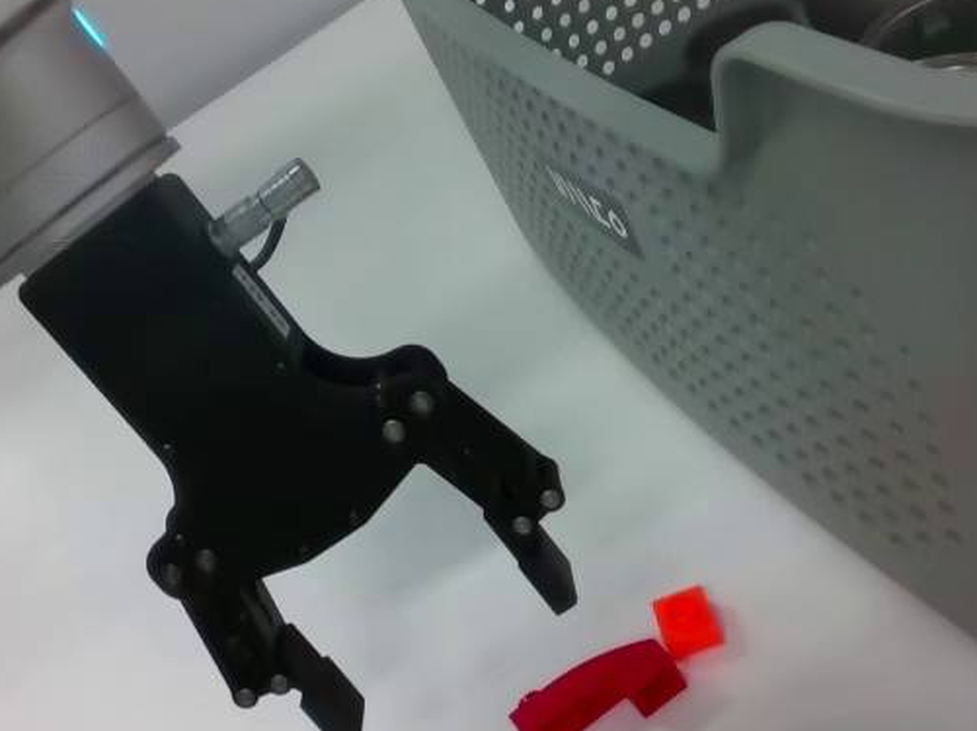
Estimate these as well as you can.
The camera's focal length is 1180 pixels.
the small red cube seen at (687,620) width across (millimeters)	17
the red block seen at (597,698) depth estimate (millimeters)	338
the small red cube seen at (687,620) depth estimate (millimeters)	341
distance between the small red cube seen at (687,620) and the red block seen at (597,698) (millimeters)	34
